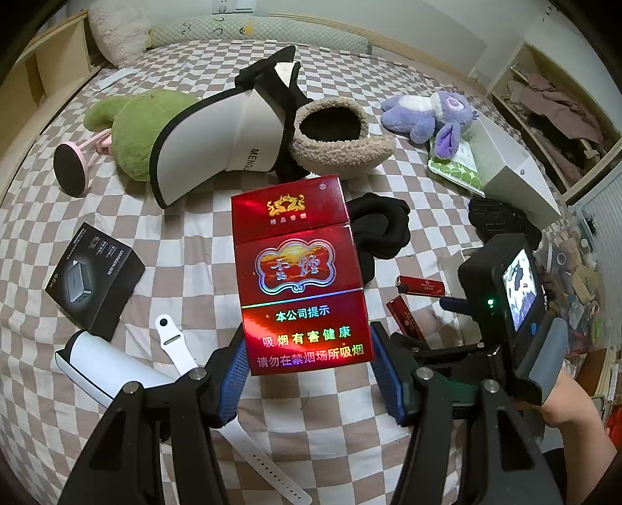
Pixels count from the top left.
Tell me how far into the scene the spot at (126,216) sits, measured from the camera. [centimetres] No need to be exact.
25 centimeters
From the camera's point of view, is the spot at (434,235) or the spot at (135,378) farther away?
The spot at (434,235)
Quick check: how far is the spot at (136,397) from the spot at (135,378) (centimetres)? No need to be exact.
13 centimeters
